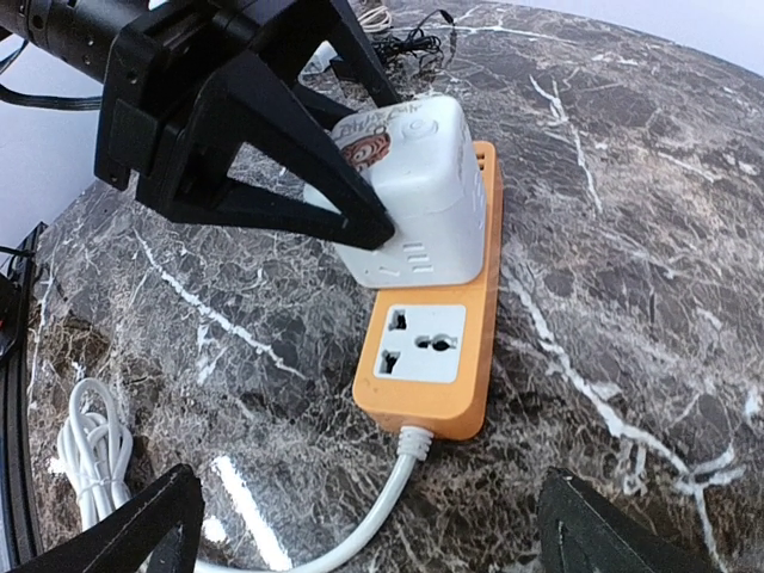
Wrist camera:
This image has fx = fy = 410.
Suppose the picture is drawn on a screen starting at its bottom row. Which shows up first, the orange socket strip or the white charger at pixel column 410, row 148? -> the orange socket strip
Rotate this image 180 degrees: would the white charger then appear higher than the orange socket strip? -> no
